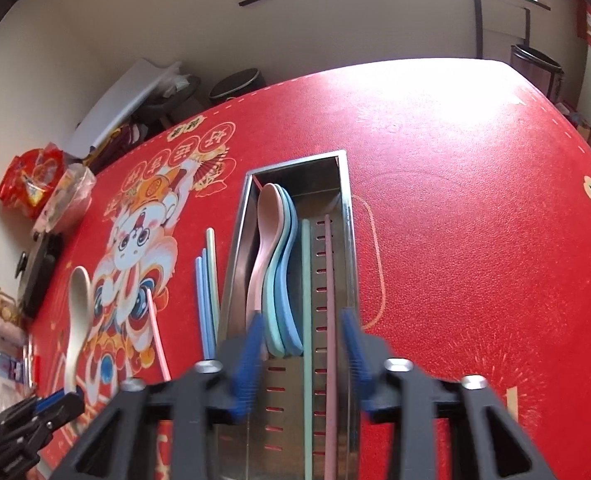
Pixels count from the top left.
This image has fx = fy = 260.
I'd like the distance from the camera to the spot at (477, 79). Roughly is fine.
285 mm

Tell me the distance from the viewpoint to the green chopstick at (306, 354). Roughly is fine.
173 mm

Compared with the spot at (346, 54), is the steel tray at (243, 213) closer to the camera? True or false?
True

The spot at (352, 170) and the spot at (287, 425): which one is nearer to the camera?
The spot at (287, 425)

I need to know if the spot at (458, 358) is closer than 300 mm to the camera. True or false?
True

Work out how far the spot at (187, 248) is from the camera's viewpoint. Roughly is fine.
276 mm

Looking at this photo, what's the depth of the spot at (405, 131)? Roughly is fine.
262 mm

